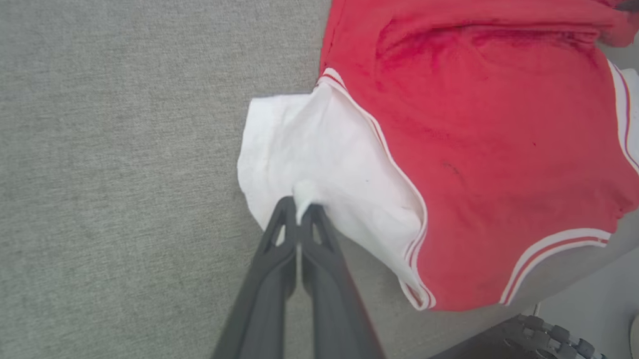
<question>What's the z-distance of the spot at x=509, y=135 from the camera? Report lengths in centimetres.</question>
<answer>24.3 cm.</answer>
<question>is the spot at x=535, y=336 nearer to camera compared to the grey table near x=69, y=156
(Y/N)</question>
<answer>N</answer>
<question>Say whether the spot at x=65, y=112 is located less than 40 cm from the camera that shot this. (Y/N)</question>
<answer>Y</answer>
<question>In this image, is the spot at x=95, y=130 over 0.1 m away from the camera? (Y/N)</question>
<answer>Y</answer>
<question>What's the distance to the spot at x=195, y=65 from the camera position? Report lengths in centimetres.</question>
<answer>Around 19.0 cm.</answer>
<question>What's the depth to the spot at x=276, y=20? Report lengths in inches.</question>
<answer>The depth is 8.6 in.</answer>
